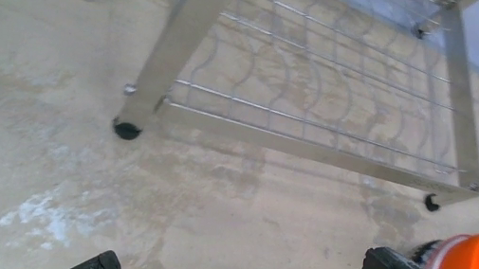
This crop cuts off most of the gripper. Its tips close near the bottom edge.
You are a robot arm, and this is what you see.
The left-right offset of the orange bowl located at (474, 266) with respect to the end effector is 18.1 centimeters to the right.
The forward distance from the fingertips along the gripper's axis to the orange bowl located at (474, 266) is 10.0 centimeters.
